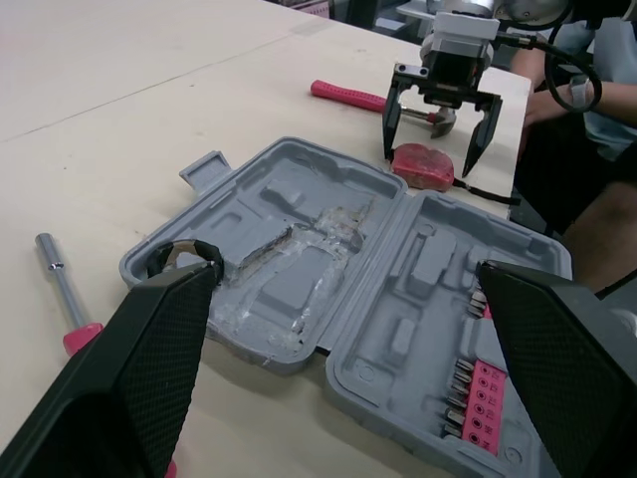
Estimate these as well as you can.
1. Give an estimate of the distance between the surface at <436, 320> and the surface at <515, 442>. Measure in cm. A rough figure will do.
About 7 cm.
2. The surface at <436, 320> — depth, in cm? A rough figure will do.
About 24 cm.
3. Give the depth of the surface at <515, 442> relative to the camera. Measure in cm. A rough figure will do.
About 19 cm.
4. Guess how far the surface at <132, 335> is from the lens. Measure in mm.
About 63 mm.
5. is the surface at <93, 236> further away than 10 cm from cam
Yep.
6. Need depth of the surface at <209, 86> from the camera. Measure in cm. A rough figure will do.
About 47 cm.
